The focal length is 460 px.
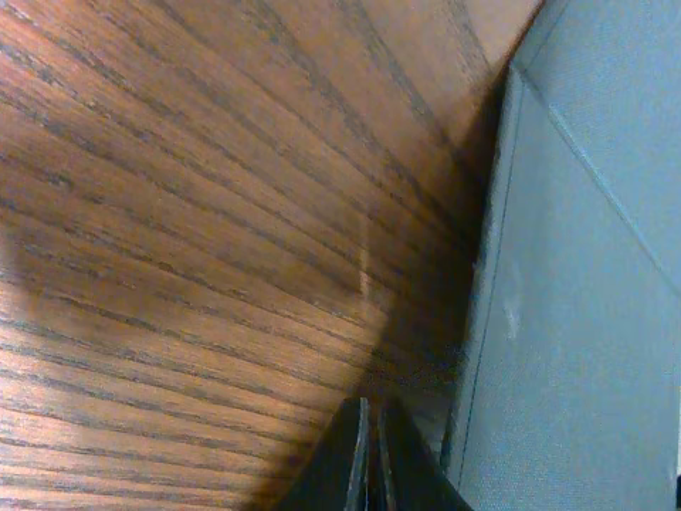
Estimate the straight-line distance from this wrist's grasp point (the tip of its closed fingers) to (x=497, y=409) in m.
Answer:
0.032

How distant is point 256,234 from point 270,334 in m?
0.026

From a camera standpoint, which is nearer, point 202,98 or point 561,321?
point 202,98

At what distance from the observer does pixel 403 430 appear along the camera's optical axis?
0.244ft

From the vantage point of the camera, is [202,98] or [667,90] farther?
[667,90]

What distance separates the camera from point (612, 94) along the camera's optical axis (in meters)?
0.136

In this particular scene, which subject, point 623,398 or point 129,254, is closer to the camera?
point 129,254

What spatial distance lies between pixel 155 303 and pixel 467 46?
88mm

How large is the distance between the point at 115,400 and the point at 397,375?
3.01 inches

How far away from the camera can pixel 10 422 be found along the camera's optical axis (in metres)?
0.086

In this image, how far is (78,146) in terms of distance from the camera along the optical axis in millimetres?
75

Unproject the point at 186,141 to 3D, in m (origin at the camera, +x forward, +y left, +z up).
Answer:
(0.082, 0.027, 0.020)

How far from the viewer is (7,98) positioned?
2.69 inches

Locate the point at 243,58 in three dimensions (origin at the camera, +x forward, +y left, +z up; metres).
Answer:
(0.082, 0.017, 0.034)

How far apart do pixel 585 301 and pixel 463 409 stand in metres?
0.071

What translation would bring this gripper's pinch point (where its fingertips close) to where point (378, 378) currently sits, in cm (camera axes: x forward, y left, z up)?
(3.9, -0.6, -0.2)

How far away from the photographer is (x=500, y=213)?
0.360ft

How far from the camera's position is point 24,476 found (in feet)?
0.301

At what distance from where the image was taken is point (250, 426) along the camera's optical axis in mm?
116

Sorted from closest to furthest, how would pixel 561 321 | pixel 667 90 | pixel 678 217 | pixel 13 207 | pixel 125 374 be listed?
pixel 13 207 < pixel 125 374 < pixel 561 321 < pixel 667 90 < pixel 678 217

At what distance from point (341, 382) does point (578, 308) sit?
75mm

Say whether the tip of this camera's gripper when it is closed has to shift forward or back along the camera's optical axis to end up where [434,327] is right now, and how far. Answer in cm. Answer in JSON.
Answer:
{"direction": "forward", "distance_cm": 4.4}

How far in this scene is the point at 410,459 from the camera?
6.5cm

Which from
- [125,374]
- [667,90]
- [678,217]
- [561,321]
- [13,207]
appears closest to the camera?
[13,207]

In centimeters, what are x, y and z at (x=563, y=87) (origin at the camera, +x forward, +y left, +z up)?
(12.4, -6.2, 4.7)

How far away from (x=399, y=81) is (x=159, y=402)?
0.086 m

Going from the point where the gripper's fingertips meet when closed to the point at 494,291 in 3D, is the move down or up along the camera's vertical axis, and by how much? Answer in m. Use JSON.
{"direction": "up", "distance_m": 0.026}
